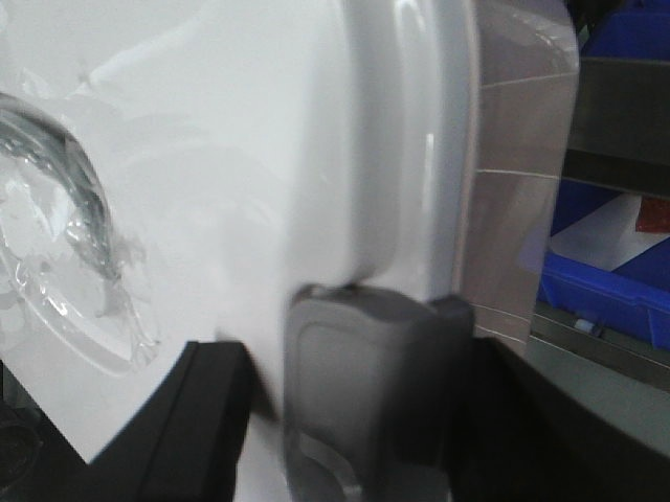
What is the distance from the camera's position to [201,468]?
7.1 cm

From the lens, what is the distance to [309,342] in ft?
0.303

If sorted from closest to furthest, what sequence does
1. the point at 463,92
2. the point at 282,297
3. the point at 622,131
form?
the point at 463,92 → the point at 282,297 → the point at 622,131

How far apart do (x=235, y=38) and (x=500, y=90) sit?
0.049 metres

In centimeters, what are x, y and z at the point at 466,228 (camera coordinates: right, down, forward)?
(2.2, -0.1, 9.0)

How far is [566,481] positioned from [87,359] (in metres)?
0.180

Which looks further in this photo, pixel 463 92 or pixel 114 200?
pixel 114 200

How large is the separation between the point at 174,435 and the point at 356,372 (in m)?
0.029

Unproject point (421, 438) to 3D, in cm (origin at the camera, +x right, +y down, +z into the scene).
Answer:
(1.5, 3.6, 9.1)

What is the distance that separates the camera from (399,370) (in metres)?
0.082

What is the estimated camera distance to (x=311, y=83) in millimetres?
83

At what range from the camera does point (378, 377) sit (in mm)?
82

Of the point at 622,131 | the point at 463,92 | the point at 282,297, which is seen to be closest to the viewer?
the point at 463,92

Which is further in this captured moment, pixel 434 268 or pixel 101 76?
pixel 101 76

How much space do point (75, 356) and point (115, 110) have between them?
0.129m

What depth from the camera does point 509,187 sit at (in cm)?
11.5

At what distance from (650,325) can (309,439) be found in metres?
0.773

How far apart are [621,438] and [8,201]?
0.187 meters

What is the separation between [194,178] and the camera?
0.364ft

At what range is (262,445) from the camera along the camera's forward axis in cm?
11.7

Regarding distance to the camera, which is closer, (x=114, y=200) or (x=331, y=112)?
(x=331, y=112)

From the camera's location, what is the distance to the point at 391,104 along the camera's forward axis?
0.262 feet

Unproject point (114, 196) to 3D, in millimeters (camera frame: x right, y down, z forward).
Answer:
(-56, -10, 132)
